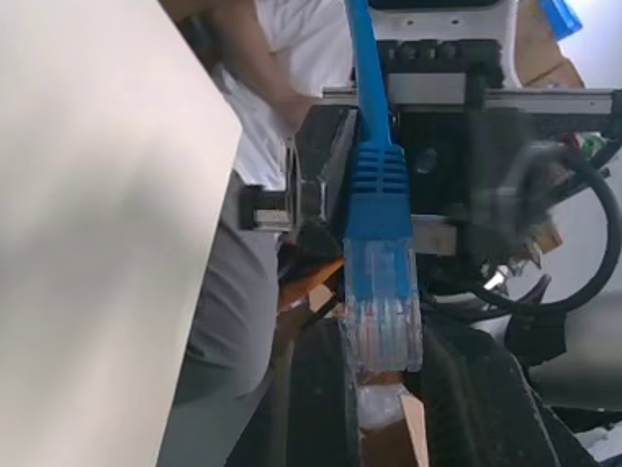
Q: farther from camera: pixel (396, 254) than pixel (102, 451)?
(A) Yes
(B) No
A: B
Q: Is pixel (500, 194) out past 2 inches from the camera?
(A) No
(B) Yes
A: B
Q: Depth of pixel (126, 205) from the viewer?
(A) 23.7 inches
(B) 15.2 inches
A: B
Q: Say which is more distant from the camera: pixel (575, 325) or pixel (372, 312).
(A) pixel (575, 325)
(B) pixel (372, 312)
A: A
